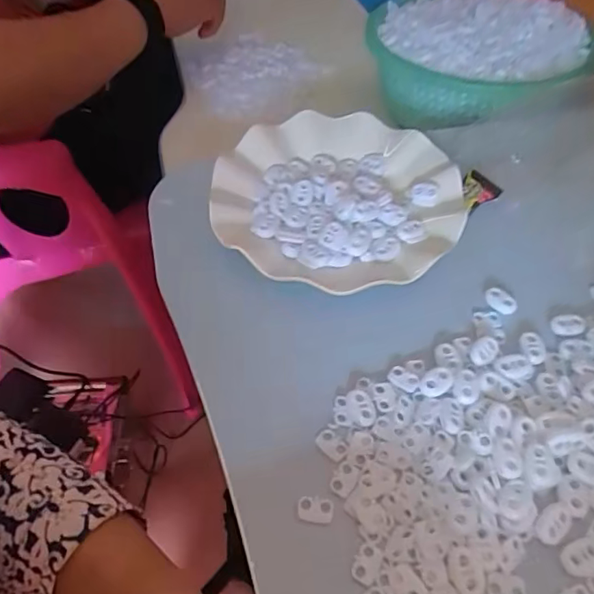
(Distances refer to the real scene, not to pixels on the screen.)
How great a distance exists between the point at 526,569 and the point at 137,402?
4.024 feet

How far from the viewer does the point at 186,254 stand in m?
0.45

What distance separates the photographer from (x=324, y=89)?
68.1cm

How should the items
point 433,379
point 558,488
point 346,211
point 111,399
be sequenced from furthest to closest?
point 111,399 → point 346,211 → point 433,379 → point 558,488

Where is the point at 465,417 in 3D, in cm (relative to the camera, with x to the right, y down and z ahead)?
(9.6, 6.9, 30.7)

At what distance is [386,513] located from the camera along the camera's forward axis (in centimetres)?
27.5

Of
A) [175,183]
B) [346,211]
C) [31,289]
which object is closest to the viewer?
[346,211]

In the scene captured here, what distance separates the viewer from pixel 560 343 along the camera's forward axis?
1.120ft

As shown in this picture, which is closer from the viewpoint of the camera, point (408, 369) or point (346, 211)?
point (408, 369)

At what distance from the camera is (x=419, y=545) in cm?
26.3

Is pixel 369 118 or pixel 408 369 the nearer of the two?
pixel 408 369

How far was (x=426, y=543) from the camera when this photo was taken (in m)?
0.26

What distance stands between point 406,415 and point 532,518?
8.0 centimetres

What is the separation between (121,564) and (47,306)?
1.23m

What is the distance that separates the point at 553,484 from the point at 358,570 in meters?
0.11

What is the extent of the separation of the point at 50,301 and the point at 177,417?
1.646 feet

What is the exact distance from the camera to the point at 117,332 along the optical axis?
1.34 metres

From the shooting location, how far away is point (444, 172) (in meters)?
0.41

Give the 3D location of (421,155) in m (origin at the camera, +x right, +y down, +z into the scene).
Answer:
(0.099, -0.112, 0.426)

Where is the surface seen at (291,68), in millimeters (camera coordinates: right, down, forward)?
(-7, -287, 673)

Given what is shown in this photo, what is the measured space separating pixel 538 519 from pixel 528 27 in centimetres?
48.8

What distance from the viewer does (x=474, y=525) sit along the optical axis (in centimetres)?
26.8

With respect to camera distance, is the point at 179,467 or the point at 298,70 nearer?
the point at 298,70
